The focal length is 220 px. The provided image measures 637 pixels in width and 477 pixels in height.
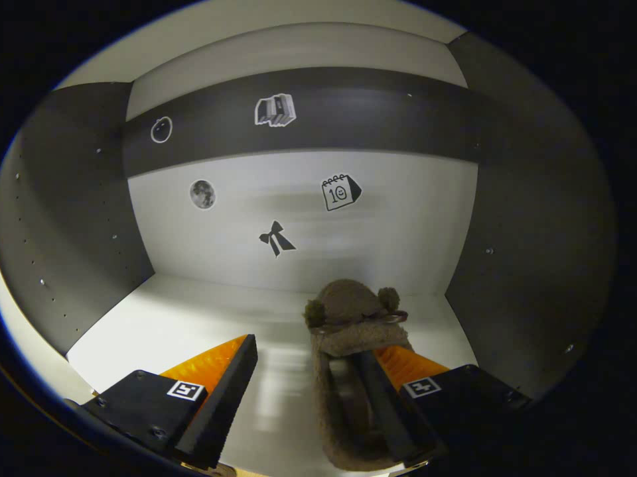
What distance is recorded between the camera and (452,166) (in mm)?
194

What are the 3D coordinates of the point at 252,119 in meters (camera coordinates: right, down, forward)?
(-0.070, -0.151, 0.192)

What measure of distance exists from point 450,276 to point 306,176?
0.793 feet

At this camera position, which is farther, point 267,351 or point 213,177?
point 213,177

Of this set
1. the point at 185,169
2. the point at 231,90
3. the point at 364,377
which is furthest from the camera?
the point at 185,169

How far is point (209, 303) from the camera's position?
10.14 inches

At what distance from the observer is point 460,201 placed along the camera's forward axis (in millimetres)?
210

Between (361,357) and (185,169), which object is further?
(185,169)

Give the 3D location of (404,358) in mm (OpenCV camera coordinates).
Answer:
(51, 78, 97)

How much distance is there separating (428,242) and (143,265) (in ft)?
1.48

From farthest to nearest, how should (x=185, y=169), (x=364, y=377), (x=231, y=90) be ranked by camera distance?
(x=185, y=169) → (x=231, y=90) → (x=364, y=377)

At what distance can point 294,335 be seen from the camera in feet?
0.70

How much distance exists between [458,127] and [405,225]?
0.15 m

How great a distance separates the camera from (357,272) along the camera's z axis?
265 mm

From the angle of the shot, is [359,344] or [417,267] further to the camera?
[417,267]

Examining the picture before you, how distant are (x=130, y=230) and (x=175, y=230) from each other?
10.0 centimetres

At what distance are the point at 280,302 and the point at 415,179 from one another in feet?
0.78

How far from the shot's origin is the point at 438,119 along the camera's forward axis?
0.566ft

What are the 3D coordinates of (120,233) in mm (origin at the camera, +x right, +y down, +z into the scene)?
(-312, -12, 225)

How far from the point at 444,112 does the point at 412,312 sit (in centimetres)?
28.2

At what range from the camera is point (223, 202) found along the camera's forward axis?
0.24 meters

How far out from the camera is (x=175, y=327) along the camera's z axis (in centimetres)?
20.1

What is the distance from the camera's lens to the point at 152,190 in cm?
23.6
